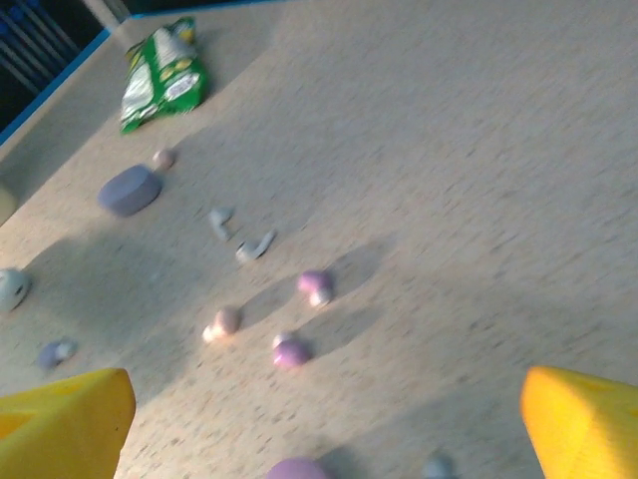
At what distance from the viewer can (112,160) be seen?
0.458 meters

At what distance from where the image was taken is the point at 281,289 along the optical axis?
0.282 m

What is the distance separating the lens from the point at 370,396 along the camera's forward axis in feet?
0.732

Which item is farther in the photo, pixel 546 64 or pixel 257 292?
pixel 546 64

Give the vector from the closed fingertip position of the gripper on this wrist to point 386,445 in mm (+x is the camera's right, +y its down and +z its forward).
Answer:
(34, 73, 114)

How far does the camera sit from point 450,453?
0.642 ft

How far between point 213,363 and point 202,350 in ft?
0.049

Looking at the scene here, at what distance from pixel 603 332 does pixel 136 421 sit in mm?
291

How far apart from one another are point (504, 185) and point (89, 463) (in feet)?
0.888

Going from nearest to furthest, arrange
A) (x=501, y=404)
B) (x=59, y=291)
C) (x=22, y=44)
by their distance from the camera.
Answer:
1. (x=501, y=404)
2. (x=59, y=291)
3. (x=22, y=44)

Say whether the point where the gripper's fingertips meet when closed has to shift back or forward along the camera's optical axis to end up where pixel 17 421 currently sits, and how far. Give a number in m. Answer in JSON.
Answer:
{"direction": "back", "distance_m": 0.024}

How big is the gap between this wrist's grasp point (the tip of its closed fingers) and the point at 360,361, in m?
0.149

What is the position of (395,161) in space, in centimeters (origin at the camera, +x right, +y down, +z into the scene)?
(6.0, -6.6, 31.2)

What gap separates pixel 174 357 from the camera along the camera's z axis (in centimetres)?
28.1

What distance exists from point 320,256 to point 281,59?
0.282 meters

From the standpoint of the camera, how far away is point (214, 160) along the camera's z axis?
392 mm

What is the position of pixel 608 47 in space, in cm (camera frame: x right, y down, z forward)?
(22.6, -15.3, 30.3)

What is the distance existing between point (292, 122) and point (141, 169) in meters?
0.156

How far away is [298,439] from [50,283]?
0.300 metres

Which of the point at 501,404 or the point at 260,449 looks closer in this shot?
the point at 501,404

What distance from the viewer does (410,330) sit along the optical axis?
0.236 meters

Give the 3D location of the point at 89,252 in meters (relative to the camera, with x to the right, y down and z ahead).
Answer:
(-0.226, 0.009, 0.379)

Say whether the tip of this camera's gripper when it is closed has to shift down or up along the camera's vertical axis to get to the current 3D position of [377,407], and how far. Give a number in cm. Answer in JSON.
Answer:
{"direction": "down", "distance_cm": 5.8}

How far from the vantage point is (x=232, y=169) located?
374 mm

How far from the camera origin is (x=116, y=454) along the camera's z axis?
87mm

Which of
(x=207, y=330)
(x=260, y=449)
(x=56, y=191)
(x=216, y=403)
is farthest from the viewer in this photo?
(x=56, y=191)

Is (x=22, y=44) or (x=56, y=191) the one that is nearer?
(x=56, y=191)
